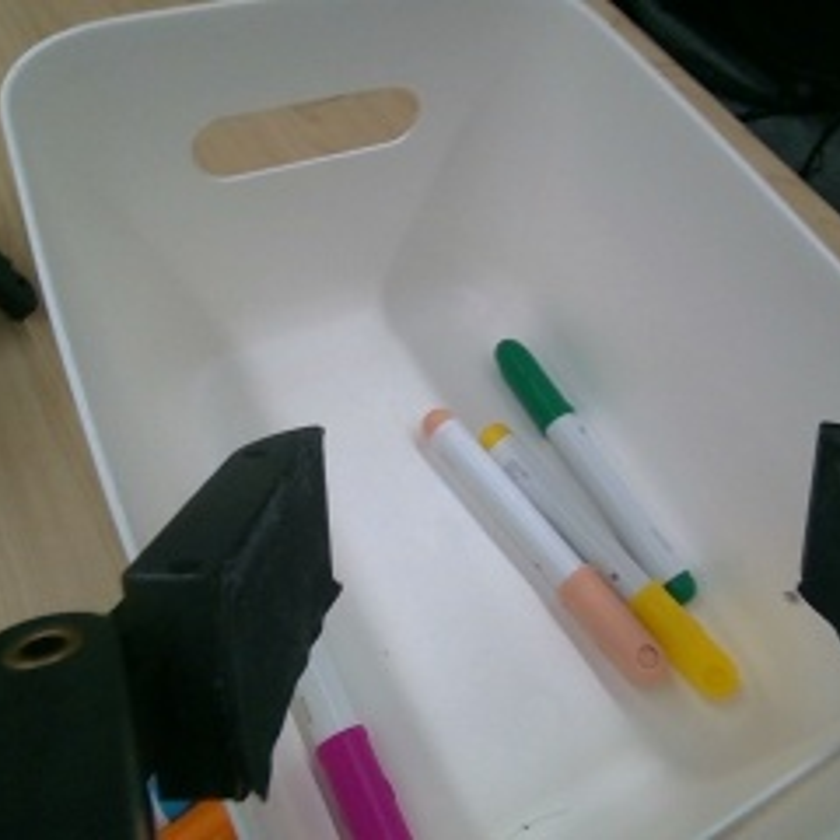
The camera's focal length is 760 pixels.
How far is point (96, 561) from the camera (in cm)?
27.7
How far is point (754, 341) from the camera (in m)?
0.238
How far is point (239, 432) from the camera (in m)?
0.308
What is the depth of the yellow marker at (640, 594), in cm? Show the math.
True size ≈ 13.4 cm
Opposite edges: (489, 427), (731, 694)
Size in the image = √((731 - 489)² + (694 - 427)²) = 360 px
Distance = focal length × true size / size in the image = 760 × 13.4 / 360 = 28.3 cm
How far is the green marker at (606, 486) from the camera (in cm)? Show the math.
True size ≈ 12.9 cm
Opposite edges: (502, 345), (687, 595)
Size in the image = √((687 - 502)² + (595 - 345)²) = 311 px
Distance = focal length × true size / size in the image = 760 × 12.9 / 311 = 31.5 cm
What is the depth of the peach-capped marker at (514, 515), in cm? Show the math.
True size ≈ 13.3 cm
Opposite edges: (428, 419), (661, 680)
Size in the image = √((661 - 428)² + (680 - 419)²) = 350 px
Distance = focal length × true size / size in the image = 760 × 13.3 / 350 = 28.9 cm
